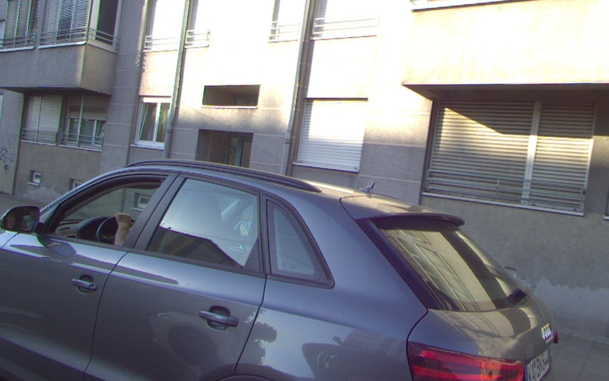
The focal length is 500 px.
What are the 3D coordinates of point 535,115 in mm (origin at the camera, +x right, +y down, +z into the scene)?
(3482, -1088, 7230)

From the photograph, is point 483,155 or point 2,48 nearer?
point 483,155

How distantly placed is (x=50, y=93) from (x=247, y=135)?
9.24m

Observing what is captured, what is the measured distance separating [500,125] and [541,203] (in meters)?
1.38

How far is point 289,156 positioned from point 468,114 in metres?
3.75

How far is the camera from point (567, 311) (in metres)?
6.67

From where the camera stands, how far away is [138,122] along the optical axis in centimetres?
1399

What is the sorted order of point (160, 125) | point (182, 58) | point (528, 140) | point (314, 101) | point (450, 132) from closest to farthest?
point (528, 140) < point (450, 132) < point (314, 101) < point (182, 58) < point (160, 125)

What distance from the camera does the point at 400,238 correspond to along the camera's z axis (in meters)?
1.82

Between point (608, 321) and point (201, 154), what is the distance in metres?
9.15

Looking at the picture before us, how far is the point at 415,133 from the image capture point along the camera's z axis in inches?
328

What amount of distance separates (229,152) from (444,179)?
20.8 ft

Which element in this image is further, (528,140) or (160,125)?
(160,125)

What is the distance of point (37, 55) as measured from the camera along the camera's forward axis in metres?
15.7

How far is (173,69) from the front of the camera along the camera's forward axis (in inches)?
513

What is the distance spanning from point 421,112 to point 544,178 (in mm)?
2271

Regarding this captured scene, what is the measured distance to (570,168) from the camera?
6.85 m

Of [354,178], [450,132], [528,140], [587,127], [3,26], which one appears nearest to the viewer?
[587,127]

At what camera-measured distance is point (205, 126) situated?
39.2 feet

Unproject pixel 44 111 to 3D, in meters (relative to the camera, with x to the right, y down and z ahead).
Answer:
(-8.54, -2.49, 17.53)

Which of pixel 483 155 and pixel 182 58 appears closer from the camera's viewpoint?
pixel 483 155

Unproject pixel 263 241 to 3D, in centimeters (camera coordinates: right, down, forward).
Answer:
(-20, 25, 254)

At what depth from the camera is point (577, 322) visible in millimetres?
6569
